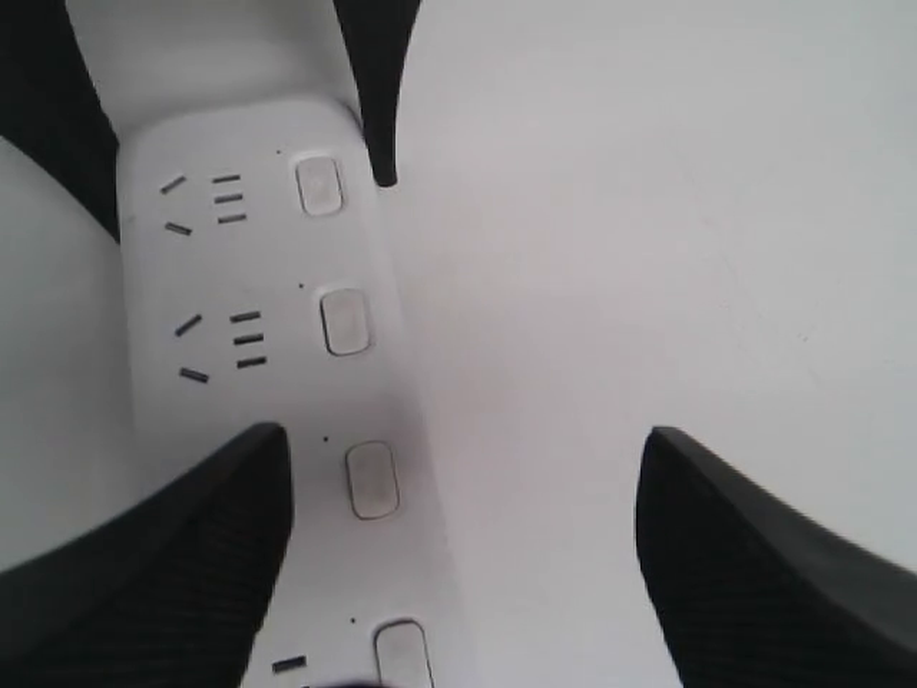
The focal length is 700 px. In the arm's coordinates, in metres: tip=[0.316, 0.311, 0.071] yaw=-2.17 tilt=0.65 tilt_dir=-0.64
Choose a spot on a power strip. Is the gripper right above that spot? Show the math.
Power strip: at (262, 297)
Where the gripper would land: (448, 516)
Error right in the image ~ -0.051 m
Error up in the image ~ 0.055 m
Image right, in the arm's axes = (cos(yaw), sin(yaw)) = (cos(-2.17), sin(-2.17)) = (-0.564, -0.826)
Image up, in the arm's axes = (-sin(yaw), cos(yaw)) = (0.826, -0.564)
Move = error right * image right + error up * image up = -0.051 * (-0.564, -0.826) + 0.055 * (0.826, -0.564) = (0.074, 0.011) m
Goal = tip + move = (0.316, 0.311) + (0.074, 0.011) = (0.390, 0.322) m
Length of the move = sqrt(0.074**2 + 0.011**2) = 0.075 m
Lined up (within 0.02 m)? 0.075 >= 0.02, so no
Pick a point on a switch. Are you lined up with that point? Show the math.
Switch: at (317, 172)
Where the gripper would land: (448, 516)
Error right in the image ~ -0.039 m
Error up in the image ~ 0.093 m
Image right, in the arm's axes = (cos(yaw), sin(yaw)) = (cos(-2.17), sin(-2.17)) = (-0.564, -0.826)
Image up, in the arm's axes = (-sin(yaw), cos(yaw)) = (0.826, -0.564)
Move = error right * image right + error up * image up = -0.039 * (-0.564, -0.826) + 0.093 * (0.826, -0.564) = (0.099, -0.020) m
Goal = tip + move = (0.316, 0.311) + (0.099, -0.020) = (0.415, 0.291) m
Length of the move = sqrt(0.099**2 + (-0.020)**2) = 0.101 m
Lined up (within 0.02 m)? 0.101 >= 0.02, so no
